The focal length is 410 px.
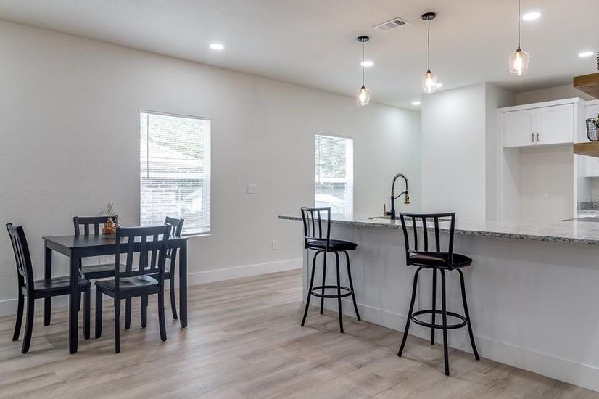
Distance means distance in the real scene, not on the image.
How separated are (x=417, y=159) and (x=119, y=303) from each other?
258 inches

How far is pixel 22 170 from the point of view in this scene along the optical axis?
13.2 ft

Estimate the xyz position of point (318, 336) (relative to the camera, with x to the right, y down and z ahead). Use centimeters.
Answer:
(16, 110, 336)

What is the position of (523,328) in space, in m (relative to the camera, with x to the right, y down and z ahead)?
(1.45, 0.83, 2.68)

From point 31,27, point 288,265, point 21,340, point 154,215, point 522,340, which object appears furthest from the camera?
point 288,265

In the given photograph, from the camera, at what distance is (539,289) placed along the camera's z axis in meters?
2.59

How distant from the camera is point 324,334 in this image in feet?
11.2

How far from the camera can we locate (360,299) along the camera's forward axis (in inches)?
149

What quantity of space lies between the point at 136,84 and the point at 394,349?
12.7ft

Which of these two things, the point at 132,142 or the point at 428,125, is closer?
the point at 132,142

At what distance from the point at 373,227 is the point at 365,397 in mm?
1491

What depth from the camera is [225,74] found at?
5.45m

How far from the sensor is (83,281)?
335 cm

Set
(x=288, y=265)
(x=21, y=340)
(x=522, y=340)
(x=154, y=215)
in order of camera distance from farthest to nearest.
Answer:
(x=288, y=265) → (x=154, y=215) → (x=21, y=340) → (x=522, y=340)

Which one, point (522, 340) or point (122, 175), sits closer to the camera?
point (522, 340)

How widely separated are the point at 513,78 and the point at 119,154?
5.26 meters

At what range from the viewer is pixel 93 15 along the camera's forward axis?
3768mm

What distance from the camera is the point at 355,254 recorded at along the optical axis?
381 cm

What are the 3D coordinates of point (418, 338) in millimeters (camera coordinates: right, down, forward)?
(939, 1099, 3280)

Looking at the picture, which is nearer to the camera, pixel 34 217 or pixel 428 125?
pixel 34 217

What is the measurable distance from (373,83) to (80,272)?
14.7 feet

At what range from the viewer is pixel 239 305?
13.9 feet

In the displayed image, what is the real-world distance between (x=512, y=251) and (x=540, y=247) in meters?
0.18
